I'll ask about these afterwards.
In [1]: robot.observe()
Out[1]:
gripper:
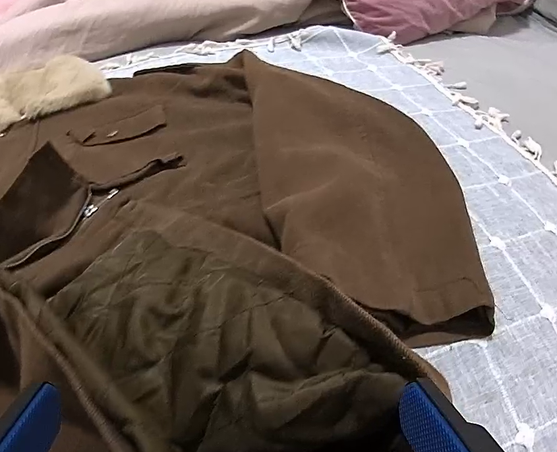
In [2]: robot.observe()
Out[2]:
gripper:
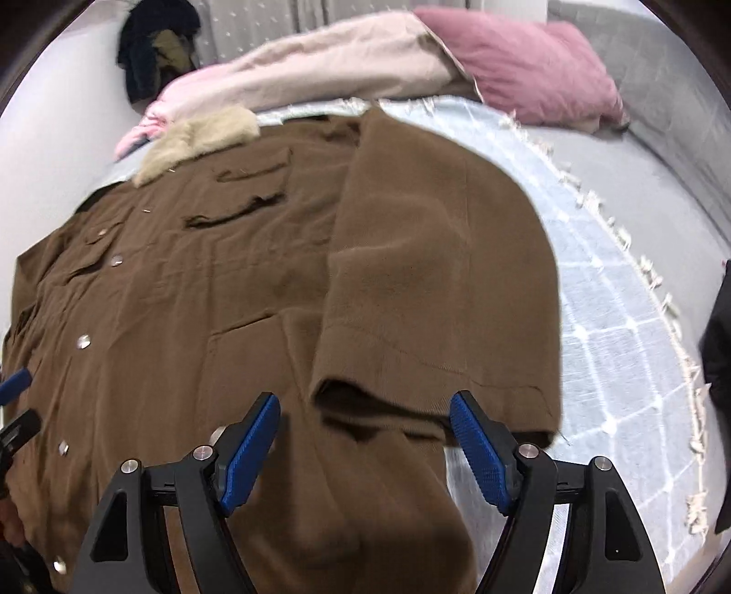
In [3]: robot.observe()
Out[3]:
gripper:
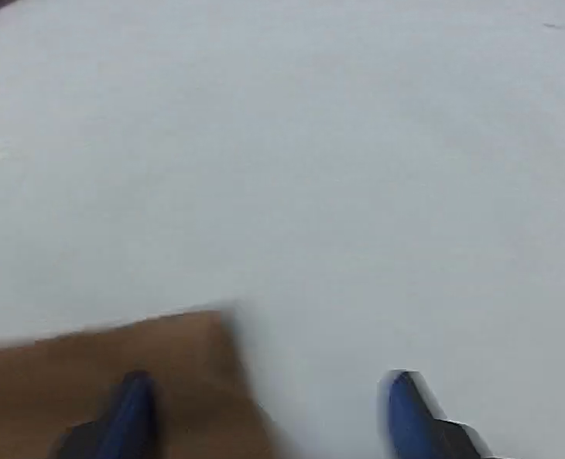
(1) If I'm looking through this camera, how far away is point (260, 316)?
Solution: about 135mm
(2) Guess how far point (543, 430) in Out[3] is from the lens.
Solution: about 119mm
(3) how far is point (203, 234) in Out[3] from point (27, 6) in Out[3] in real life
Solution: about 227mm
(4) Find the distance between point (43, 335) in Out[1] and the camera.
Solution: about 132mm
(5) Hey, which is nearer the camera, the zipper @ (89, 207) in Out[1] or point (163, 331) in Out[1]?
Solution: point (163, 331) in Out[1]
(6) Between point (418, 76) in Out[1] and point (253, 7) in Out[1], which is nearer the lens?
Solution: point (418, 76) in Out[1]
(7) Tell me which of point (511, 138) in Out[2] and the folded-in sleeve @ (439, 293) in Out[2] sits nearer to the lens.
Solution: the folded-in sleeve @ (439, 293) in Out[2]
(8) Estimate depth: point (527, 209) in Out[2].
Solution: about 196mm
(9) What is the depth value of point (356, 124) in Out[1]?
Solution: about 365mm
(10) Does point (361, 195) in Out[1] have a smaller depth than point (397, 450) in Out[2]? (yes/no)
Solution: no
